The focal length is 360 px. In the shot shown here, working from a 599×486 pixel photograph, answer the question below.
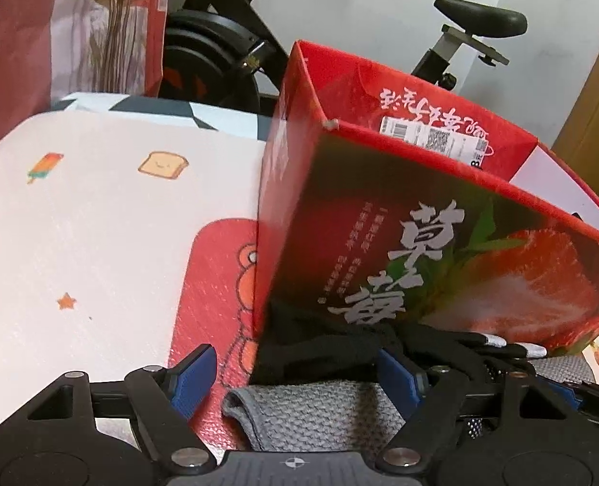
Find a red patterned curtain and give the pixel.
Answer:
(13, 39)

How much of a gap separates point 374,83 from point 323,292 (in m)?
0.23

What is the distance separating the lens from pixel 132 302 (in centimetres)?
19.0

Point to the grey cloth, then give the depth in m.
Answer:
[316,413], 0.144 m

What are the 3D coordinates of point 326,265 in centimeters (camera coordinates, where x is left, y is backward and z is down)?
(-1.2, -16.0, 1.0)

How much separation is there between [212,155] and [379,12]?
0.91 metres

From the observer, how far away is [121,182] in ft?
0.88

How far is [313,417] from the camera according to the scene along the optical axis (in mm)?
143

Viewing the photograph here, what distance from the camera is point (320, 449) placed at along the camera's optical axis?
13.0 cm

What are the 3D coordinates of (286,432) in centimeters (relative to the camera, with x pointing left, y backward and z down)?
(0.5, -13.5, 7.8)

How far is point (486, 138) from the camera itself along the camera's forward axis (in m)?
0.34

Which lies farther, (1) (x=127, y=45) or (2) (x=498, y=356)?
(1) (x=127, y=45)

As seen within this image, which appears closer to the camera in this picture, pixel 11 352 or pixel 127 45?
pixel 11 352

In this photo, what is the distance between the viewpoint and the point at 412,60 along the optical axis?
1010 mm

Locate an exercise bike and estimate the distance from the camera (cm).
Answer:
[230,53], 74.6 cm

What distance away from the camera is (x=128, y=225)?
23.5 cm

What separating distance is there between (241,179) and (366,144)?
0.686ft

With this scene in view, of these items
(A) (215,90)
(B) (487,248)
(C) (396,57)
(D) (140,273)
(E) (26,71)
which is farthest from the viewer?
(C) (396,57)

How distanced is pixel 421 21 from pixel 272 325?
3.716ft

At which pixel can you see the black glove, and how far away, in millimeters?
(327,350), 154 millimeters

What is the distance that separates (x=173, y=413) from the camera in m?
0.07

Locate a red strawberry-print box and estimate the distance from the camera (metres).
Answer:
(423, 250), 0.156 metres
